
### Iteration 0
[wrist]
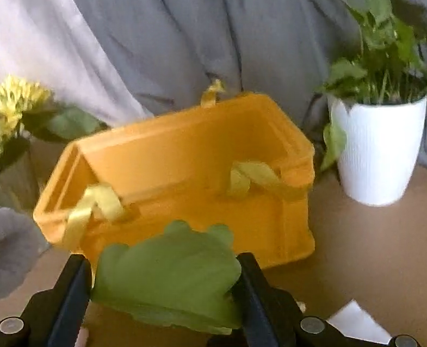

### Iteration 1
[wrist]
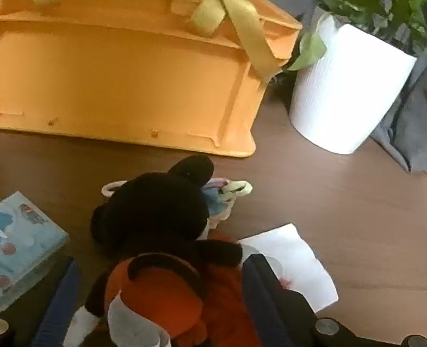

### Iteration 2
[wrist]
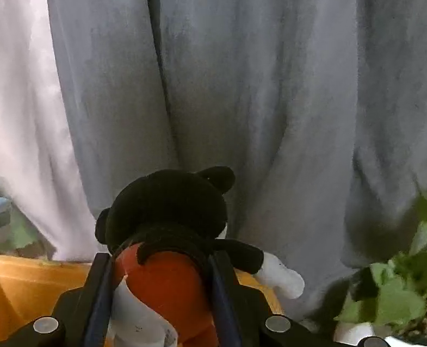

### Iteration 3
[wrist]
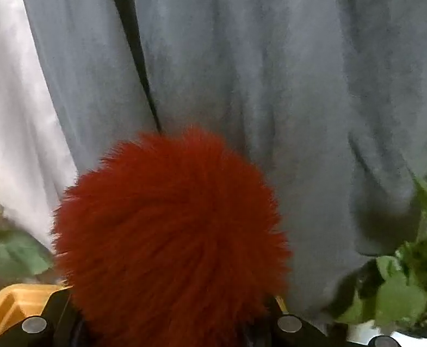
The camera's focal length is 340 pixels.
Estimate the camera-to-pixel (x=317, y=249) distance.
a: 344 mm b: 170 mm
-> a: 344 mm
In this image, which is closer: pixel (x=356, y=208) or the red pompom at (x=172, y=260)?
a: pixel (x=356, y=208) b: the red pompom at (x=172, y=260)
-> b: the red pompom at (x=172, y=260)
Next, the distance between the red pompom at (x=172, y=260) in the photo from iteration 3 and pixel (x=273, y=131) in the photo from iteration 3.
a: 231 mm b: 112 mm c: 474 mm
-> a: 231 mm
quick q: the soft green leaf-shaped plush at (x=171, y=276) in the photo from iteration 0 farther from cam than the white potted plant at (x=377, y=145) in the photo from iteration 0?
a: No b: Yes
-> a: No
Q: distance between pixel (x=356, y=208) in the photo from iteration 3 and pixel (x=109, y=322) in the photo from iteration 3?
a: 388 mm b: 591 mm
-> a: 388 mm
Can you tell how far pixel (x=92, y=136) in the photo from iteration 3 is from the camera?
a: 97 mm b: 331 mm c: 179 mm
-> b: 331 mm
